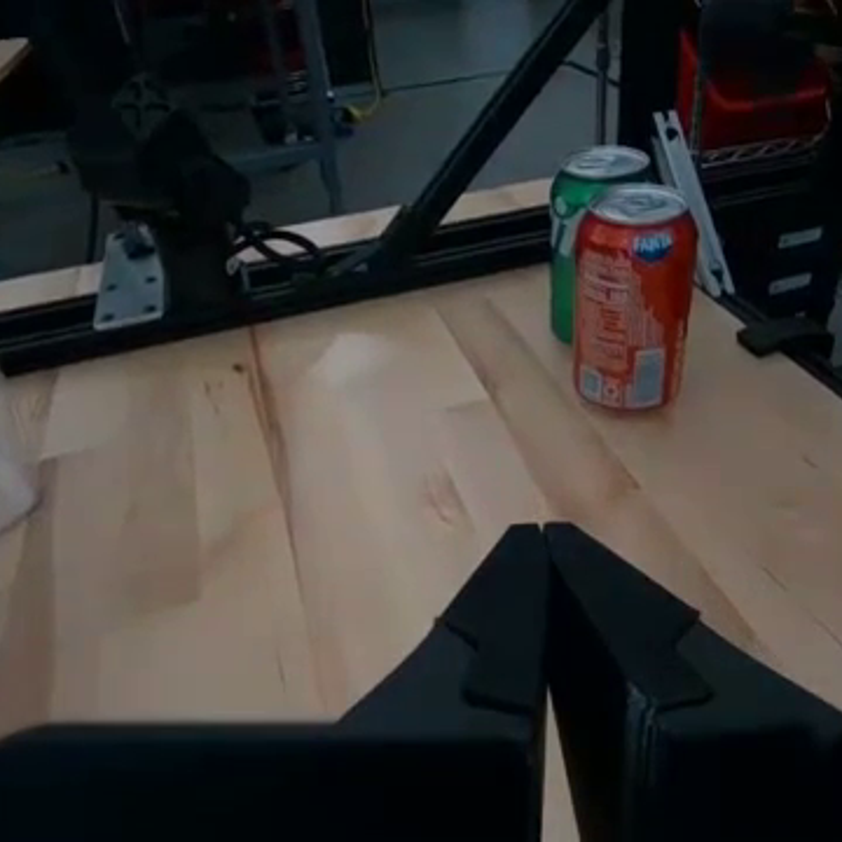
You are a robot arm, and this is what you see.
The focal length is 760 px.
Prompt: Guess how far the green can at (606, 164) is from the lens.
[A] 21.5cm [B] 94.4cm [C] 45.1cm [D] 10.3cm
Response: [C]

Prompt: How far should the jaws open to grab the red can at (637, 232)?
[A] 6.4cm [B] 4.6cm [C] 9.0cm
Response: [A]

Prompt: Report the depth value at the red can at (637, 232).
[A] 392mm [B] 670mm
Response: [A]

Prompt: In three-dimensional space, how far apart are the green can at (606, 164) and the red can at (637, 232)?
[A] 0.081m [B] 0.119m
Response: [A]

